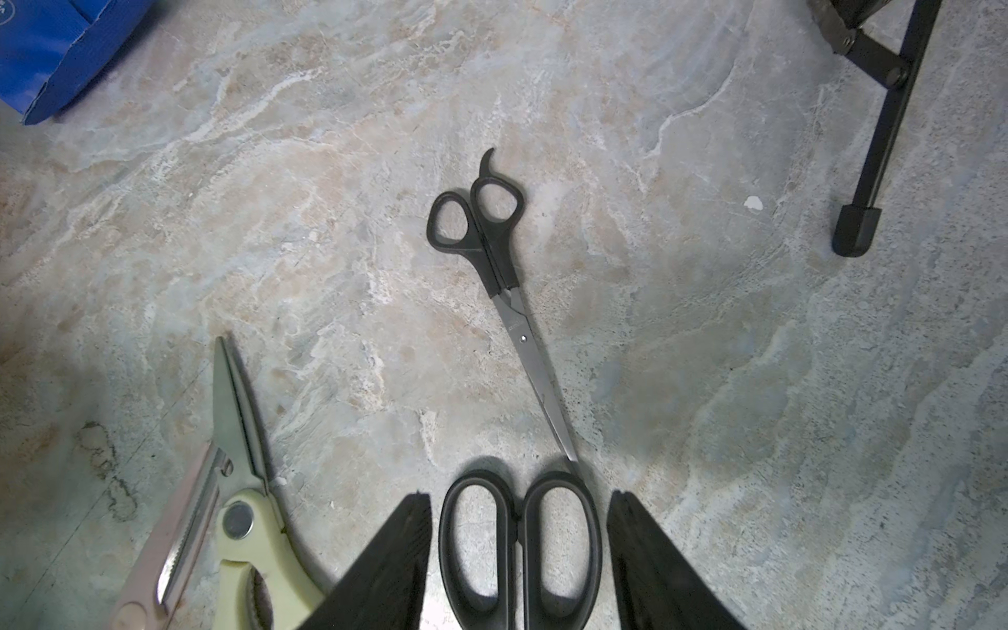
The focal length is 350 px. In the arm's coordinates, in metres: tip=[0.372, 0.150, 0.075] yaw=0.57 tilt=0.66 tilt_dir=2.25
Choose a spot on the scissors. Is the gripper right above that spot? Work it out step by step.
Scissors: at (484, 245)
Where the gripper would land: (526, 458)
Gap right in the image ~ -0.021 m
Gap up in the image ~ 0.098 m
Image right, in the arm's axes = (cos(yaw), sin(yaw)) = (cos(0.57), sin(0.57)) = (0.842, 0.540)
Image up, in the arm's axes = (-sin(yaw), cos(yaw)) = (-0.540, 0.842)
Move = gap right * image right + gap up * image up = -0.021 * (0.842, 0.540) + 0.098 * (-0.540, 0.842) = (-0.071, 0.071) m
Goal = tip + move = (0.372, 0.150) + (-0.071, 0.071) = (0.301, 0.221) m
Length of the move = sqrt((-0.071)**2 + 0.071**2) = 0.100 m
Lined up (within 0.02 m)? 0.100 >= 0.02, so no
